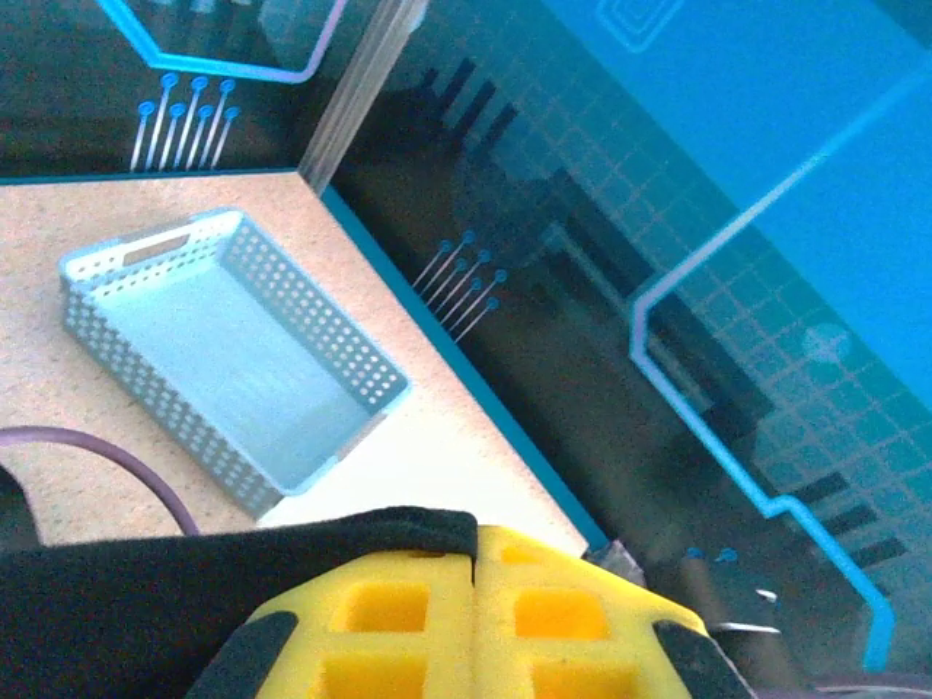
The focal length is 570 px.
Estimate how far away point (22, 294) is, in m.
0.527
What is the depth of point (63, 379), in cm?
50.3
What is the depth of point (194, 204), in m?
0.717
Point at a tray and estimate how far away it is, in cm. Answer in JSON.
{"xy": [220, 335], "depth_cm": 62.1}
